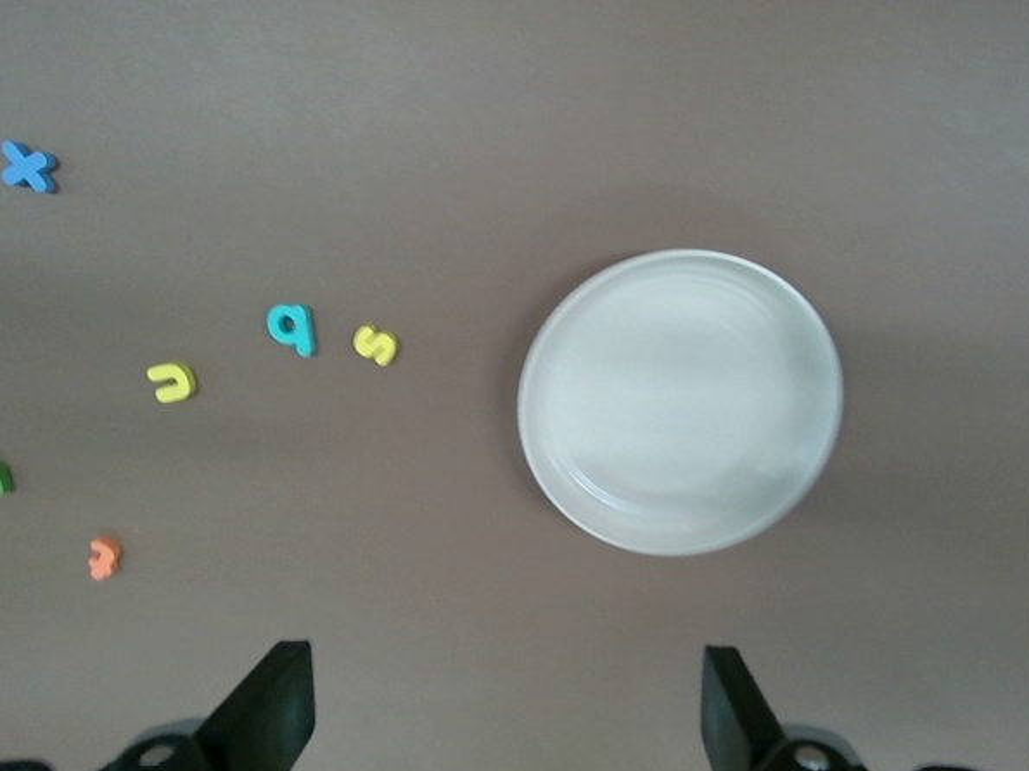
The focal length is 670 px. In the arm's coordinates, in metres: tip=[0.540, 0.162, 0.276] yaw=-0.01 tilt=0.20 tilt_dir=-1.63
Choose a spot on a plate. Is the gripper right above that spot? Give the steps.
Plate: pixel (682, 379)
Going straight down, the gripper lands at: (539, 383)
Gap right in the picture ≈ 0.090 m
Gap up in the picture ≈ -0.002 m
Picture right, in the arm's axes = (cos(yaw), sin(yaw)) = (cos(-0.01), sin(-0.01)) = (1.000, -0.010)
Picture up, in the arm's axes = (-sin(yaw), cos(yaw)) = (0.010, 1.000)
Move = gap right × picture right + gap up × picture up = 0.090 × (1.000, -0.010) + (-0.002) × (0.010, 1.000) = (0.090, -0.003) m
New position = tip + move = (0.540, 0.162) + (0.090, -0.003) = (0.630, 0.159) m
Distance to move = √(0.090² + (-0.003)²) = 0.090 m
Lined up (within 0.02 m)? 0.090 ≥ 0.02, so no
